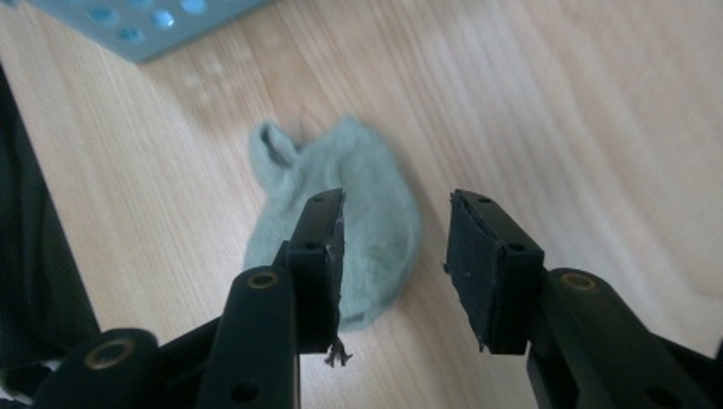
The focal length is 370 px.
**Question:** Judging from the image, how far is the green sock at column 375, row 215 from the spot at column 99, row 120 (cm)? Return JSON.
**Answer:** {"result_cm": 14.0}

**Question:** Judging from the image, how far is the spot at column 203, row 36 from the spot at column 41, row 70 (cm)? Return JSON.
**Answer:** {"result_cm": 8.2}

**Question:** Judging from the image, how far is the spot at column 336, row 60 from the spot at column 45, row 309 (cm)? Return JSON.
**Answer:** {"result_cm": 23.7}

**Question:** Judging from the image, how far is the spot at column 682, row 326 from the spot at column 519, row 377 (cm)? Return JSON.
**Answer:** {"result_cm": 7.1}

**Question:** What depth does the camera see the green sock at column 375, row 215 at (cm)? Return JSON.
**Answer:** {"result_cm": 16.3}

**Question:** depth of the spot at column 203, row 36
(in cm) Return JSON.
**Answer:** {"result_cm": 17.6}

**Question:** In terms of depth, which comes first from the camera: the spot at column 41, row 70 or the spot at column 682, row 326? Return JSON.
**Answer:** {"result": "spot at column 682, row 326"}

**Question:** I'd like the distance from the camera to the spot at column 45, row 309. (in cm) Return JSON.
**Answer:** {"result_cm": 23.1}

